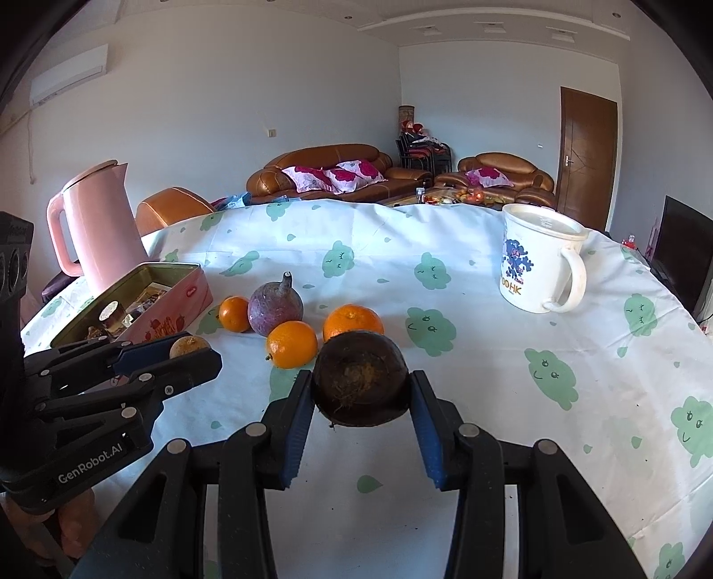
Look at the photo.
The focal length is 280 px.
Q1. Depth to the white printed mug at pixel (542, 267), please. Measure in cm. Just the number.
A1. 22

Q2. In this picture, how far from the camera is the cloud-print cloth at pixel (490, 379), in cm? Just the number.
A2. 19

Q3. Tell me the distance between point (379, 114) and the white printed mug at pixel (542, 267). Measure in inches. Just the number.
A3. 167

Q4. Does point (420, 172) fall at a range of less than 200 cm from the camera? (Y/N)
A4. N

